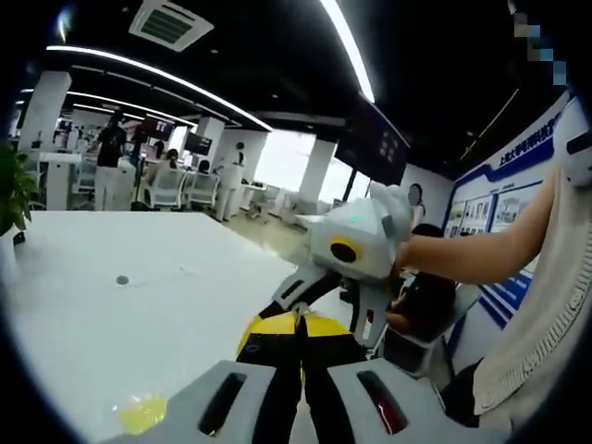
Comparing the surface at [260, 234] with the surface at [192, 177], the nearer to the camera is the surface at [192, 177].
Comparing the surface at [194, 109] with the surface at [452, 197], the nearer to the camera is the surface at [452, 197].
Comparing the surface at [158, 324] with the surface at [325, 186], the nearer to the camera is the surface at [158, 324].
